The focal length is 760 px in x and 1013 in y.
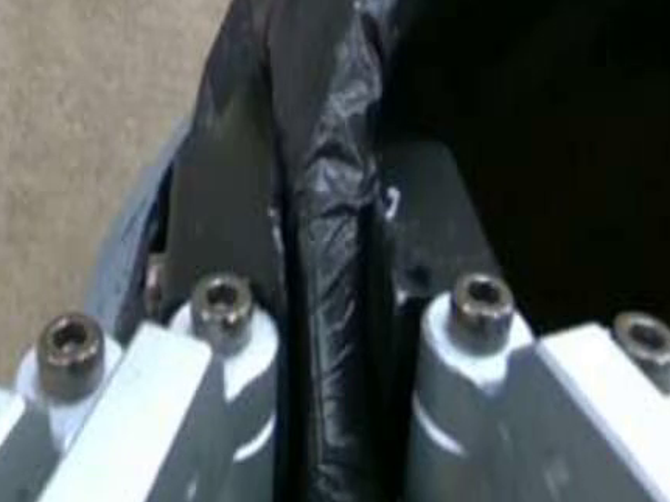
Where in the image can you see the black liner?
(575, 38)

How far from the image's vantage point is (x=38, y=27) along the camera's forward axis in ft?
1.951

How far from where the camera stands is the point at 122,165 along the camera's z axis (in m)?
0.584

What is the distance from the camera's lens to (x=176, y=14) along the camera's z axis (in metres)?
0.655

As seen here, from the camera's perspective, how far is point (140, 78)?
61.8cm

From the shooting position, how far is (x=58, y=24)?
0.604 m

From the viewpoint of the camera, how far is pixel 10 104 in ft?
1.847
